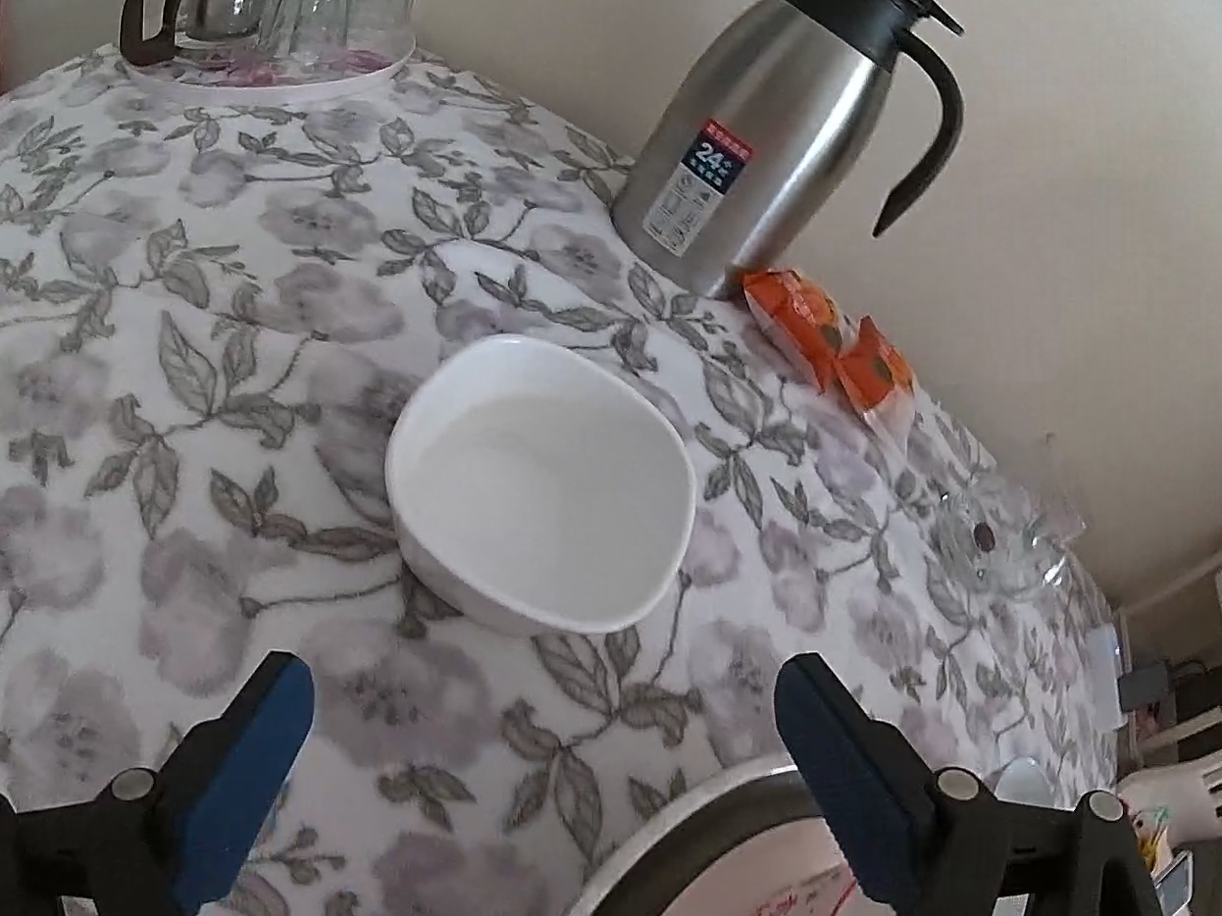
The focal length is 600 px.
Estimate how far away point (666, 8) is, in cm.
37.6
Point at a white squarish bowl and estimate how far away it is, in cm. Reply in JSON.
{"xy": [539, 484], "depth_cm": 27.6}
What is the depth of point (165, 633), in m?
0.191
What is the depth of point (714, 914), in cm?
15.7
